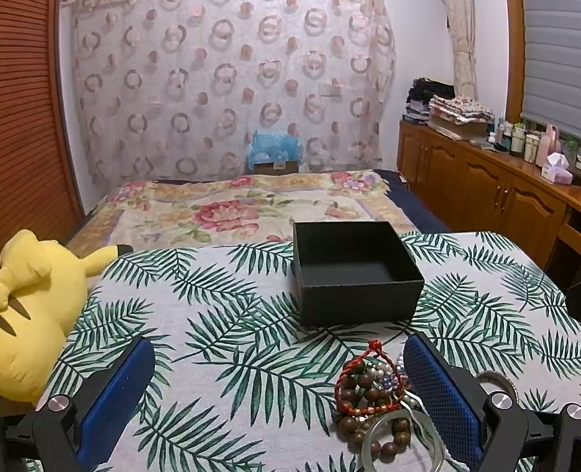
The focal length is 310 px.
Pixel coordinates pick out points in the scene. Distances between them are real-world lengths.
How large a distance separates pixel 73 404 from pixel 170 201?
1.369 metres

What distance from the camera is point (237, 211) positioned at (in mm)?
1243

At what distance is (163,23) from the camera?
5.195 ft

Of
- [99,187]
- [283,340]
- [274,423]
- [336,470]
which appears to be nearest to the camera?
[336,470]

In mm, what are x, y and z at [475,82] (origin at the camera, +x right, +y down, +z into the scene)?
(1319, -1101, 1709)

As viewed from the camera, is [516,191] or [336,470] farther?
[516,191]

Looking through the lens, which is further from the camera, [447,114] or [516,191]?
[447,114]

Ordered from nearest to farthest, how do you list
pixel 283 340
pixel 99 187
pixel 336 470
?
pixel 336 470
pixel 283 340
pixel 99 187

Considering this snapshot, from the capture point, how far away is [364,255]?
1.342 ft

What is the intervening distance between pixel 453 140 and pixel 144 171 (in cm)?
209.6

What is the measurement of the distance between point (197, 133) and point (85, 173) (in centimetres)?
94.6

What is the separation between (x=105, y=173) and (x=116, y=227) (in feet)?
4.241

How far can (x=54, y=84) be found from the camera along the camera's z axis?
0.882 meters

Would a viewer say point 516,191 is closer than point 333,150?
Yes

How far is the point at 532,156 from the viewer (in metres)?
1.275

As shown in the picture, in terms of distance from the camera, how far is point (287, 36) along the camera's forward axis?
1.793 meters

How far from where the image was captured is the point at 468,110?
1.507m

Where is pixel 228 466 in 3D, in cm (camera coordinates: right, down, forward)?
(-4.6, 17.4, 18.2)

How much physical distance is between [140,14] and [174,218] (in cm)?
157.6

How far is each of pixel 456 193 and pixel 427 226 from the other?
724 mm

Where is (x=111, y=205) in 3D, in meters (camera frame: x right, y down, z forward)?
(-0.813, -0.149, 1.229)

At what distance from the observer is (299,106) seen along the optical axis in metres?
2.055

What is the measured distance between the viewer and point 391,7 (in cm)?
173.0
